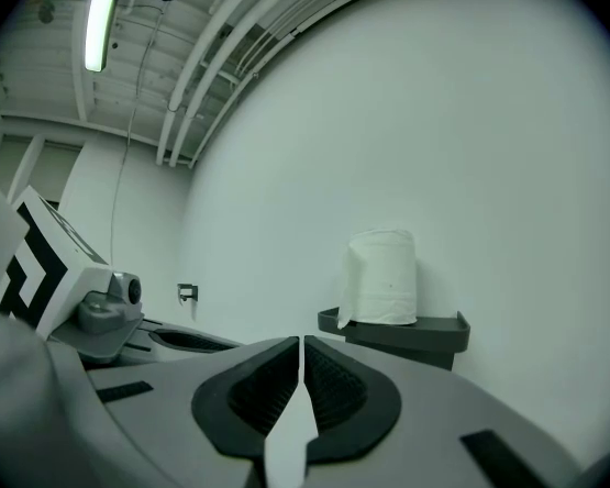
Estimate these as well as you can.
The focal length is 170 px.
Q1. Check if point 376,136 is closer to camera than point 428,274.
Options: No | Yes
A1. No

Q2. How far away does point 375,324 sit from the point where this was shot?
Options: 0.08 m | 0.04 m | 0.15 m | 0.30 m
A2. 0.15 m

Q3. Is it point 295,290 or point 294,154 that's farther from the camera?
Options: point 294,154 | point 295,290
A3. point 294,154

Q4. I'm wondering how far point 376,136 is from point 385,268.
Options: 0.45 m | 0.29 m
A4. 0.29 m

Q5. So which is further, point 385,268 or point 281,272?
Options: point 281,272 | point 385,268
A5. point 281,272

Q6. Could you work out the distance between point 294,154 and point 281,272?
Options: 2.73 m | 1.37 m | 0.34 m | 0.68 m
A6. 0.34 m

